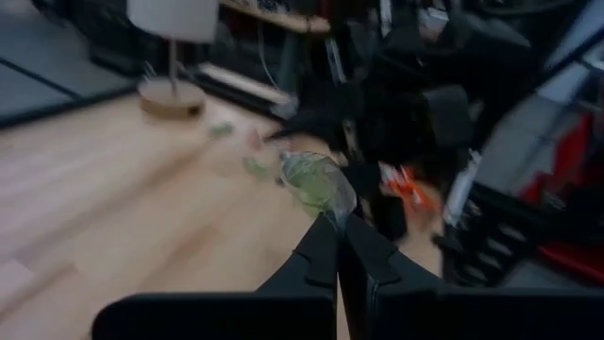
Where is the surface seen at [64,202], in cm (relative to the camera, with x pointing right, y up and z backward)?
(-32.2, -4.0, -40.7)

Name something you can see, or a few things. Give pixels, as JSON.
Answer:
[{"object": "pale green wrapped candy", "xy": [316, 179]}]

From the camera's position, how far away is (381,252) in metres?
0.073

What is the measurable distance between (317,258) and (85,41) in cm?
402.0

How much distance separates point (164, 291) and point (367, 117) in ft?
0.949

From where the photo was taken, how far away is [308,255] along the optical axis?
0.235 feet

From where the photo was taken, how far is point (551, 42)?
19.42 inches

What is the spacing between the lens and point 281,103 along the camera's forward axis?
80.4 centimetres

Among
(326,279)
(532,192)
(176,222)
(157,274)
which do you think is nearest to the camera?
(326,279)

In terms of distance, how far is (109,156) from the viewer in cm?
50.4

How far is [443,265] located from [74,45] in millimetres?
3734

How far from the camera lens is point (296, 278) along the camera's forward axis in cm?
6.2

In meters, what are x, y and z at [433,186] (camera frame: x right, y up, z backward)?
(0.283, -0.030, -0.665)

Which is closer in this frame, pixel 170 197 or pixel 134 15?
pixel 170 197

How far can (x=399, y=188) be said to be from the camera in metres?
0.579

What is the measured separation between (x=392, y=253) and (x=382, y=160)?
0.188m

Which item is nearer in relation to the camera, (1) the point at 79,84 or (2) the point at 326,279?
(2) the point at 326,279

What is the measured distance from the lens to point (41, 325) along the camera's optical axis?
11.26 inches
